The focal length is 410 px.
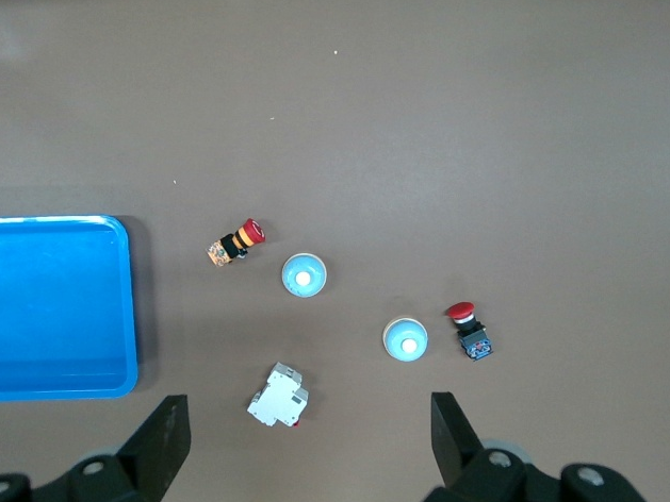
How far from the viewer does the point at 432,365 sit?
614 mm

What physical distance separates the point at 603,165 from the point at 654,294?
20.6 cm

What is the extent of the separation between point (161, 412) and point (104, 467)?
30 millimetres

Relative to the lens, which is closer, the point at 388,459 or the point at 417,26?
the point at 417,26

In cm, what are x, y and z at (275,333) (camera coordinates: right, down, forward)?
(-8.8, 12.3, 61.3)

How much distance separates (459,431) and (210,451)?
2.018ft

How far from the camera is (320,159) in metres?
0.589

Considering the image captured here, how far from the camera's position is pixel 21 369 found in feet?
2.028

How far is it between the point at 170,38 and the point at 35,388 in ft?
1.783

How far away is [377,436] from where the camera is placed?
625 millimetres

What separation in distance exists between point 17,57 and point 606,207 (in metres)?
0.868

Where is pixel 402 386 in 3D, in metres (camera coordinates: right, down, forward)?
(0.101, 0.204, 0.618)

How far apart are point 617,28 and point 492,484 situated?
0.695 m

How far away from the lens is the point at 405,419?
62.2 cm

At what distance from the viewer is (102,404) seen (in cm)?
62.4

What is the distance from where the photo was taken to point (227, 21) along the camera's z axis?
57.4 centimetres

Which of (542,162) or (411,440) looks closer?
(542,162)

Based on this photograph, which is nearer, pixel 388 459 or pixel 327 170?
pixel 327 170

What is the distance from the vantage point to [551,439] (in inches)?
24.45

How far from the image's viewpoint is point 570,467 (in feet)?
0.328

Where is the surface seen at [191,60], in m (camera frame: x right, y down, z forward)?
(-0.203, -0.270, 0.579)
